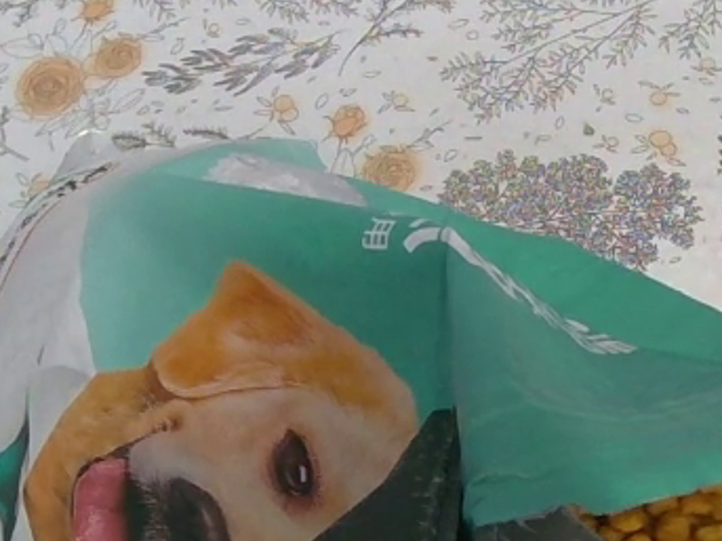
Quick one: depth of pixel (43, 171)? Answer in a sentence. I'd say 52.1 centimetres.
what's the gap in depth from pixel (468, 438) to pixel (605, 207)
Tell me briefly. Approximately 32.2 centimetres.
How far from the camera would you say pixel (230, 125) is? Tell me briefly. About 51.0 centimetres.
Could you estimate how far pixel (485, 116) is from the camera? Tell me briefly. About 48.1 centimetres.
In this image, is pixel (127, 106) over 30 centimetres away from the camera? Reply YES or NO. YES.
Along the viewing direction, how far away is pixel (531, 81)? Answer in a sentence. Pixel (531, 81) sits about 48.4 centimetres away.
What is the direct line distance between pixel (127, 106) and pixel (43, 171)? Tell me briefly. 5.8 centimetres
